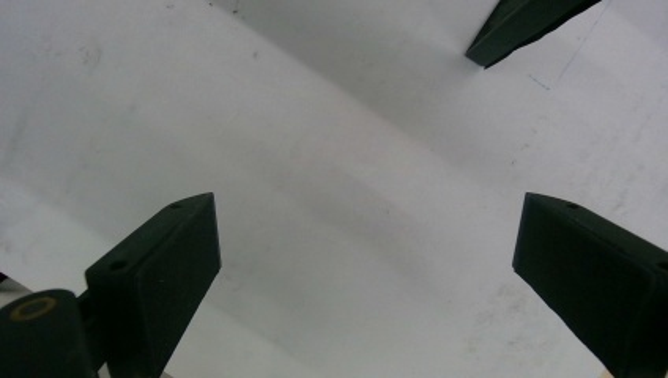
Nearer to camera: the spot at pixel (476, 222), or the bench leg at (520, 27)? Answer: the bench leg at (520, 27)
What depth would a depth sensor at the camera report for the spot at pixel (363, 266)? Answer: about 19.0 cm
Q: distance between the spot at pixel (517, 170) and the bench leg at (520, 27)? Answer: about 7.7 cm
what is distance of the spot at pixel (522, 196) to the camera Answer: about 19.1 cm
